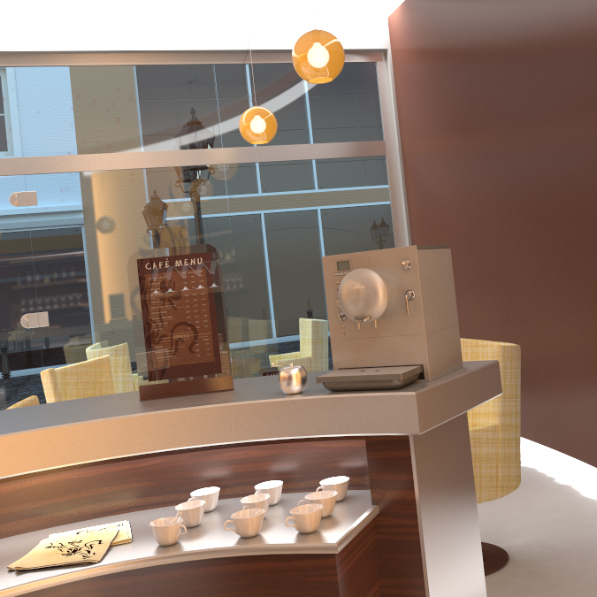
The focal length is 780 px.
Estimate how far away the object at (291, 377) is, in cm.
199.5
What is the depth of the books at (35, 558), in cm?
179.1
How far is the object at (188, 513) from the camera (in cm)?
189.7
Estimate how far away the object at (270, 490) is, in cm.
201.2
